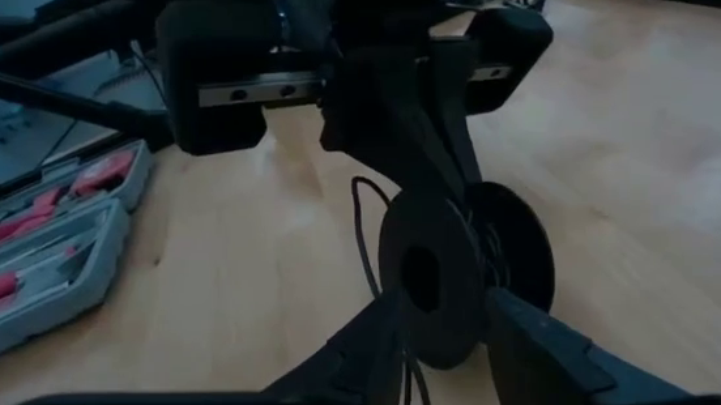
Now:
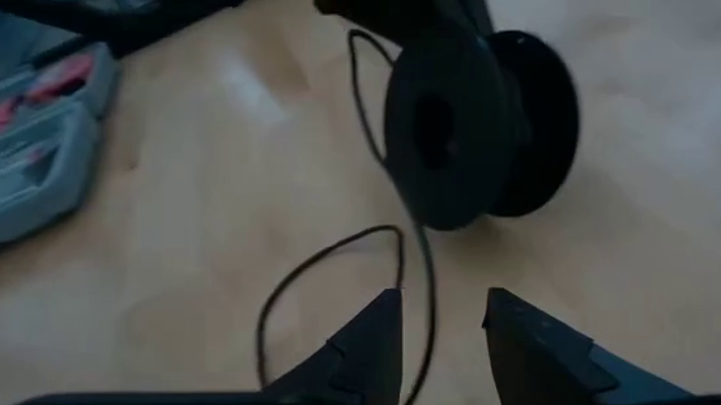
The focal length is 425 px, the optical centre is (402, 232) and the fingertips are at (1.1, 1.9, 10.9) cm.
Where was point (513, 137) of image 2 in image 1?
[493, 280]
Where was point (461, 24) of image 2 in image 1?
[446, 176]
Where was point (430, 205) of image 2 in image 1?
[422, 344]
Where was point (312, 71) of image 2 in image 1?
[326, 180]
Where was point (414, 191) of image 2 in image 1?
[405, 334]
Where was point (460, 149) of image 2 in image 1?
[445, 294]
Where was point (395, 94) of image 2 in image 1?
[385, 242]
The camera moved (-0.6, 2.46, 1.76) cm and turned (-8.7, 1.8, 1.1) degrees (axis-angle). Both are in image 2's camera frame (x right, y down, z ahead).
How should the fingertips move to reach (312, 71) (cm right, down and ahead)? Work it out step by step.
In image 1: (326, 180)
Lens distortion: small
Corrected for the turn = (326, 180) rotated by (8.7, -1.8, -1.1) degrees = (308, 114)
Disparity in y = 114 − 71 = 43 px
Pixels from centre = 114 − 232 = -118 px
Depth = (focal length × move down − pixels from centre × move ahead) / disparity = (425 × 2.46 − (-118) × 1.76) / 43 = (1045.5 − (-207.68)) / 43 = 1253.18 / 43 = 29.1 cm
Right of the camera = (x − centre x) × depth / focal length = (312 − 402) × 29.1 / 425 = -6.2 cm
Down from the camera = (y − centre y) × depth / focal length = (71 − 232) × 29.1 / 425 = -11.0 cm
Offset = (right, down, depth) − fingertips = (-6.2, -11.0, 29.1) − (1.1, 1.9, 10.9) = (-7.3, -12.9, 18.2) cm
If I closed now, would that point be between the fingertips? no
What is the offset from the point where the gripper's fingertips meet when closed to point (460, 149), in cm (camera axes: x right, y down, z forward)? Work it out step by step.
In image 1: (445, 294)
Lens distortion: small
Corrected for the turn = (445, 294) rotated by (8.7, -1.8, -1.1) degrees = (432, 228)
Disparity in y = 228 − 149 = 79 px
Pixels from centre = 228 − 232 = -4 px
Depth = (focal length × move down − pixels from centre × move ahead) / disparity = (425 × 2.46 − (-4) × 1.76) / 79 = (1045.5 − (-7.04)) / 79 = 1052.54 / 79 = 13.3 cm
Right of the camera = (x − centre x) × depth / focal length = (460 − 402) × 13.3 / 425 = 1.8 cm
Down from the camera = (y − centre y) × depth / focal length = (149 − 232) × 13.3 / 425 = -2.6 cm
Offset = (right, down, depth) − fingertips = (1.8, -2.6, 13.3) − (1.1, 1.9, 10.9) = (0.7, -4.5, 2.4) cm
If I closed now, would that point be between the fingertips? no
